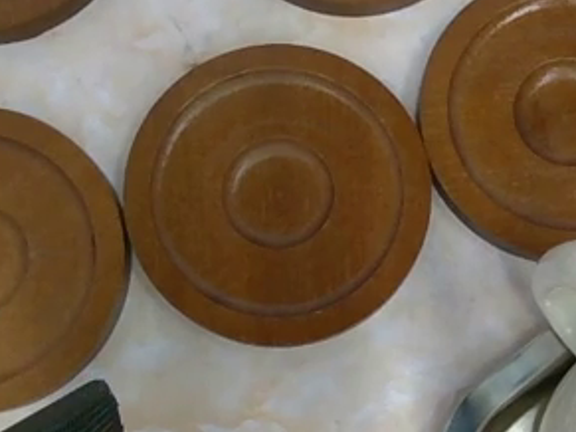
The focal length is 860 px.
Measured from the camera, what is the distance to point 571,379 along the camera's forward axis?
27.8cm

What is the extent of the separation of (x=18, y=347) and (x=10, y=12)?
0.123m

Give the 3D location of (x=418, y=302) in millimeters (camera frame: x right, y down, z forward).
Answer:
(48, 31, 306)

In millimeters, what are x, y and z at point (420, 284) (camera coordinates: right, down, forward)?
(48, 25, 307)

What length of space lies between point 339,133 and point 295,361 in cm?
8.3

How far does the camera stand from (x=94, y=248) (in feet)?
1.009

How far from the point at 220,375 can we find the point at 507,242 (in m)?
0.112

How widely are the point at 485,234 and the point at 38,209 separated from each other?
0.159 m

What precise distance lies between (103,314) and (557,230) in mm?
162

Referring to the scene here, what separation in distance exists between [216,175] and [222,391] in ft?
0.253

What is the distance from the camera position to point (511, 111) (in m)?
0.312

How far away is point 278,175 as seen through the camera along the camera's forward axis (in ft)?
1.027

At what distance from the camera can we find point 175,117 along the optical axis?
31.6cm

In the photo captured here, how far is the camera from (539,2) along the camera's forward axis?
1.050 feet

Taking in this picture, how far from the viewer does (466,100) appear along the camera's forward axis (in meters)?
0.313

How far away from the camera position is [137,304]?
31.2 centimetres

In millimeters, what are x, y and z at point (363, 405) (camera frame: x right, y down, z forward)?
(27, 67, 299)

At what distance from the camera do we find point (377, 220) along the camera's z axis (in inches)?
12.00
